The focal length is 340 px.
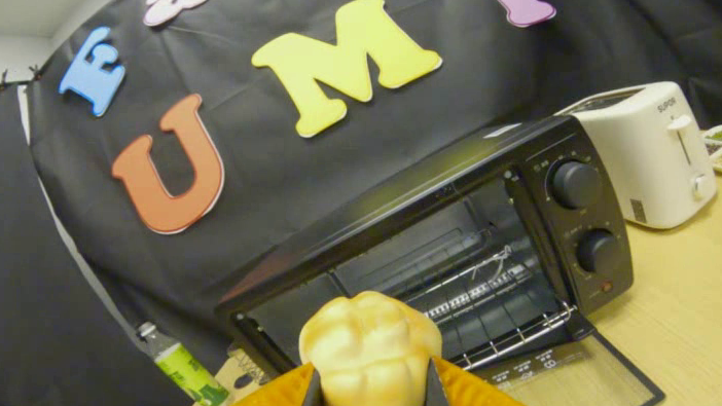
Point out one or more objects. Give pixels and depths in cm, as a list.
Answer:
- black metal toaster oven (458,233): 40.3 cm

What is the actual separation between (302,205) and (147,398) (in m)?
0.695

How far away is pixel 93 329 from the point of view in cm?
57.9

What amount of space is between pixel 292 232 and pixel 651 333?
612 mm

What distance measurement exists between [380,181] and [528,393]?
0.497 m

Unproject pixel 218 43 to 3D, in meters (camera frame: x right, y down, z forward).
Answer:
(-0.360, -0.476, 0.712)

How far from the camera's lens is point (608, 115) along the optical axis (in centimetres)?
25.2

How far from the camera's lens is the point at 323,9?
27.17 inches

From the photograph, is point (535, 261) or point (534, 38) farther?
point (534, 38)

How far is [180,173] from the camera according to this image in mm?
698

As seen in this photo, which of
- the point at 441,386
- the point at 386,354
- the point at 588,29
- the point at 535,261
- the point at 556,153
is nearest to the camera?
the point at 441,386

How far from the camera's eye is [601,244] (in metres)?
0.190

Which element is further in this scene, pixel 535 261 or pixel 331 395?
pixel 535 261

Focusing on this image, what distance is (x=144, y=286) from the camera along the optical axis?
0.706 m

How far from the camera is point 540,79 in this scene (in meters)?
0.590

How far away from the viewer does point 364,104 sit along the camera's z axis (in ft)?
2.130

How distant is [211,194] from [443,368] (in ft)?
2.222

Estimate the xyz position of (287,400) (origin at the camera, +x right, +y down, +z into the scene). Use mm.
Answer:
(-27, 80, 99)
